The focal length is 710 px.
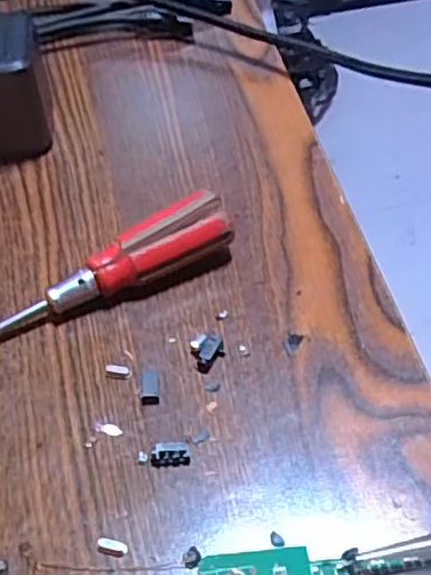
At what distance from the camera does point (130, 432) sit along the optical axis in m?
0.263

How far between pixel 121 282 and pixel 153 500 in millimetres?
97

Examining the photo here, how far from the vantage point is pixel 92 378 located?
0.918 feet

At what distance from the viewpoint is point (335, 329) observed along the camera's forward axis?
0.293 metres

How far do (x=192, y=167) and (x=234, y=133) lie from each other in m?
0.033

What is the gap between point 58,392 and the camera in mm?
276

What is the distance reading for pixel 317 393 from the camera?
27.2 centimetres

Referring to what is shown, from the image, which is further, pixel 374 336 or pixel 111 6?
pixel 111 6

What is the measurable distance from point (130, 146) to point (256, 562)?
0.232 m

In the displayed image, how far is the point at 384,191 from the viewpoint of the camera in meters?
1.435

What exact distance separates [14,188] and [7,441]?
0.148m

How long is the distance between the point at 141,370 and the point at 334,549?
10.3 centimetres

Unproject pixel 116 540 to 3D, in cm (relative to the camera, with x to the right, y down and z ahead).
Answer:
(-3.4, 8.6, 23.2)

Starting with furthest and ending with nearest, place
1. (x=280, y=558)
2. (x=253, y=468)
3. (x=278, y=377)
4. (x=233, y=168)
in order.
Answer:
1. (x=233, y=168)
2. (x=278, y=377)
3. (x=253, y=468)
4. (x=280, y=558)

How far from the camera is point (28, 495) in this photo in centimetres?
24.5

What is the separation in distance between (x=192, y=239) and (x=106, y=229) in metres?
0.054

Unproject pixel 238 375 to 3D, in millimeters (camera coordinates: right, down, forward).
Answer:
(9, 35, 280)

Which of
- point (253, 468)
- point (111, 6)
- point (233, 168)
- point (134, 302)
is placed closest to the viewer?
point (253, 468)

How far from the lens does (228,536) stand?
0.232 metres

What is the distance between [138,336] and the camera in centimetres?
29.4

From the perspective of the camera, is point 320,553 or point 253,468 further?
point 253,468

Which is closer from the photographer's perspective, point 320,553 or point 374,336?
point 320,553

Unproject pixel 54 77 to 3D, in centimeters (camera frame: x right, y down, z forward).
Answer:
(-9.3, -11.9, 42.8)
